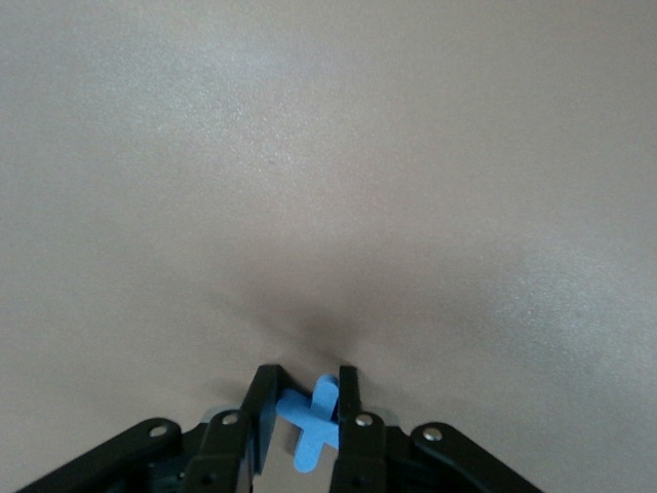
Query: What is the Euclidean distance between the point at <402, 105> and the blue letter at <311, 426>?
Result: 12.5 cm
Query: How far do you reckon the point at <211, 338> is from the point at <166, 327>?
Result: Around 1.9 cm.
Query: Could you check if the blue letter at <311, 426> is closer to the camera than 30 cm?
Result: Yes.
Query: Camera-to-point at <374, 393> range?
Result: Estimated at 15.9 cm.
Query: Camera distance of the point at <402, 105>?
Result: That's 14.7 cm.
